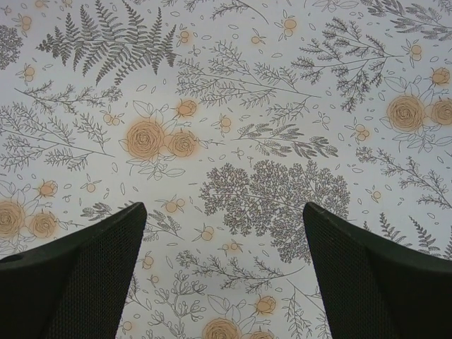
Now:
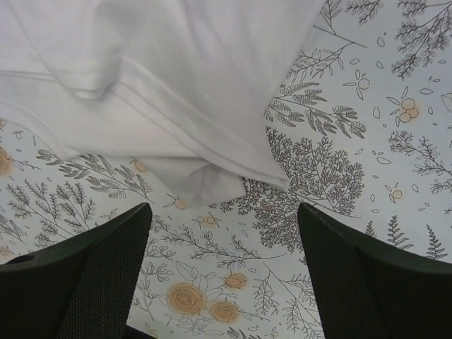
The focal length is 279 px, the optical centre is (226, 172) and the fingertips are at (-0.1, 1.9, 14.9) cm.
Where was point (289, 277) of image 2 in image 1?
[313, 290]
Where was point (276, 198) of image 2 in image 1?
[285, 216]
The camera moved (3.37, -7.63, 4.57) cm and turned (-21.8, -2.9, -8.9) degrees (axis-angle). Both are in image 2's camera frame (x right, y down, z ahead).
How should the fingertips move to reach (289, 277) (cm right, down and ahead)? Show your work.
Match in image 1: (313, 290)
Lens distortion: small
Without the rotation = (313, 290) rotated by (21.8, 2.9, 8.9) degrees = (310, 191)
Shift in y = 191 − 277 = -86 px
Pixels from centre = 191 − 172 = 19 px
Depth = (focal length × move down − pixels from centre × move ahead) ÷ shift = (279 × (-7.63) − 19 × 4.57) ÷ (-86) = (-2128.77 − 86.83) ÷ (-86) = -2215.6 ÷ (-86) = 25.8 cm
Right of the camera = (x − centre x) × depth ÷ focal length = (289 − 226) × 25.8 ÷ 279 = 5.8 cm
Down from the camera = (y − centre y) × depth ÷ focal length = (277 − 172) × 25.8 ÷ 279 = 9.7 cm
From the fingertips = (right, down, depth) − fingertips = (5.8, 9.7, 25.8) − (-0.1, 1.9, 14.9) = (5.9, 7.8, 10.9) cm
If I closed now, would that point be between the fingertips? no
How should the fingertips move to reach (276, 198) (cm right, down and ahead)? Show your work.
Match in image 1: (285, 216)
Lens distortion: small
Without the rotation = (285, 216) rotated by (21.8, 2.9, 8.9) degrees = (301, 119)
Shift in y = 119 − 198 = -79 px
Pixels from centre = 119 − 172 = -53 px
Depth = (focal length × move down − pixels from centre × move ahead) ÷ shift = (279 × (-7.63) − (-53) × 4.57) ÷ (-79) = (-2128.77 − (-242.21)) ÷ (-79) = -1886.56 ÷ (-79) = 23.9 cm
Right of the camera = (x − centre x) × depth ÷ focal length = (276 − 226) × 23.9 ÷ 279 = 4.3 cm
Down from the camera = (y − centre y) × depth ÷ focal length = (198 − 172) × 23.9 ÷ 279 = 2.2 cm
From the fingertips = (right, down, depth) − fingertips = (4.3, 2.2, 23.9) − (-0.1, 1.9, 14.9) = (4.4, 0.3, 9.0) cm
If I closed now, would that point be between the fingertips? no
